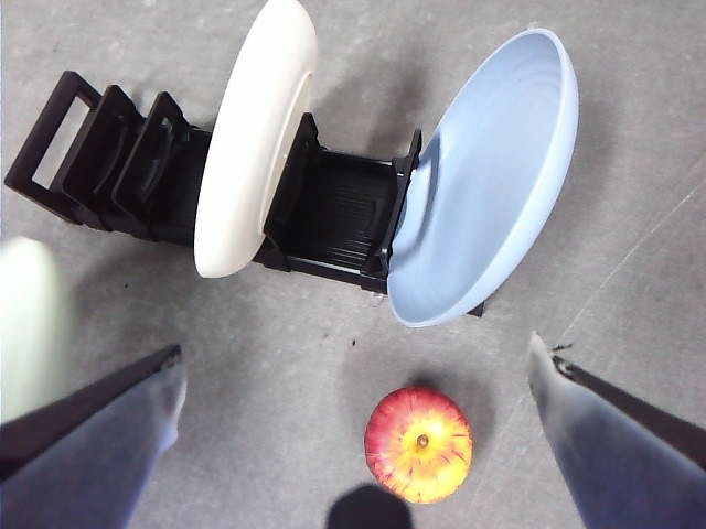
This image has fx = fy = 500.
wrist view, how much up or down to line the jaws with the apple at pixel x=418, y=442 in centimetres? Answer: down by 14.5 centimeters
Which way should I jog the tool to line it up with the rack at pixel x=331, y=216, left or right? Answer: left
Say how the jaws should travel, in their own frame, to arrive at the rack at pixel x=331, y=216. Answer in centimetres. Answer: left by 2.6 centimeters, down by 4.7 centimeters, forward by 30.4 centimeters
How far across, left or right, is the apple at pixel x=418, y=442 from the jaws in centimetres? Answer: right by 3.6 centimeters
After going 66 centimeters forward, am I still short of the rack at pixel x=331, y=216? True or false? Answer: false
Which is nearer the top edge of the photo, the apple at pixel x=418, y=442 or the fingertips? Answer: the fingertips
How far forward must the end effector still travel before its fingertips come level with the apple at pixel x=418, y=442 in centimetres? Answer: ~13.4 centimeters
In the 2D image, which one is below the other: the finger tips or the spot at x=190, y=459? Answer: the spot at x=190, y=459
